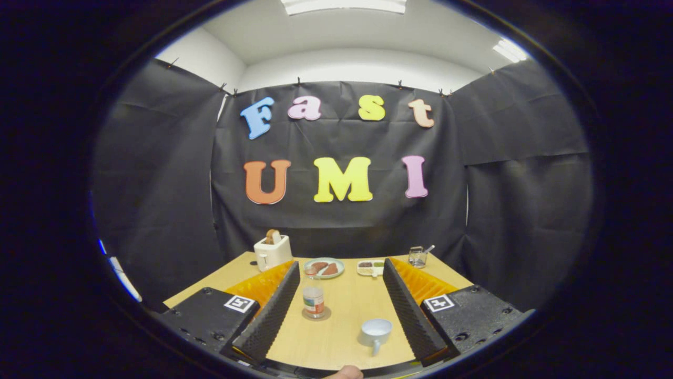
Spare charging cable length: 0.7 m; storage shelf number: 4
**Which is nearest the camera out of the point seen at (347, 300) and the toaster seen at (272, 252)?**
the point seen at (347, 300)

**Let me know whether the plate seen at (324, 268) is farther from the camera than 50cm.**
yes

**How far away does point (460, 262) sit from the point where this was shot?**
98.1cm

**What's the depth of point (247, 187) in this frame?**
97.2cm

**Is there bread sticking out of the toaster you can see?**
Yes, there is bread sticking out of the top of the toaster.

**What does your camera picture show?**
It shows a robot gripper over a wooden table set with a toaster, food and cups, in front of a black backdrop with colourful letters.

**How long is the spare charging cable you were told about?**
The spare charging cable is 0.7 m long.

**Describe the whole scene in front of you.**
A light wooden table stands in a space enclosed by black fabric, with large colourful letters on the back wall and bright lights on the ceiling. On the table are a white toaster with bread in it, a plate of food, a divided dish, a glass, a pale cup and a small holder. My two gripper fingers, with orange and black parts and square printed markers beside them, reach in from the left and right.

